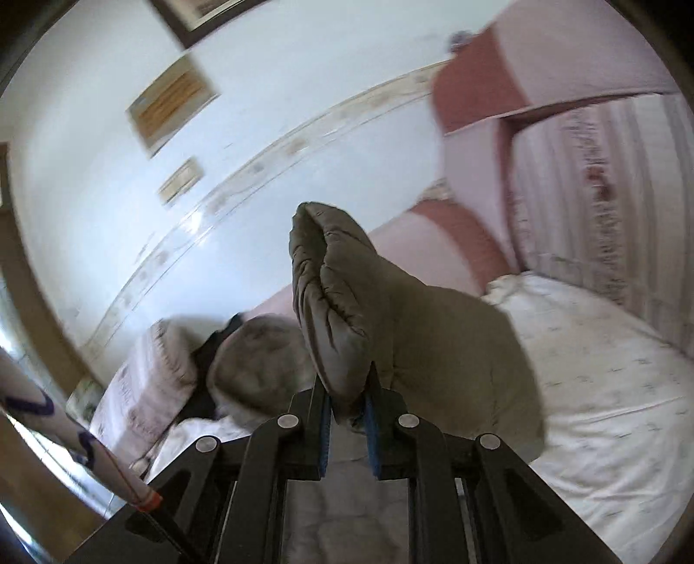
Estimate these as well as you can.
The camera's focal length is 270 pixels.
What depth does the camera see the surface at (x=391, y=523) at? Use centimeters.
roughly 22.9 centimeters
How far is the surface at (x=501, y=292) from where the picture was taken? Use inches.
roughly 19.3 inches
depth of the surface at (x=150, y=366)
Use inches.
roughly 24.9 inches
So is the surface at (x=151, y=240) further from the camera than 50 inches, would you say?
no
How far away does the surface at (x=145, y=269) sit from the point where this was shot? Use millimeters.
roughly 811 millimeters
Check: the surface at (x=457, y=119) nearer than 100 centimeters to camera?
yes
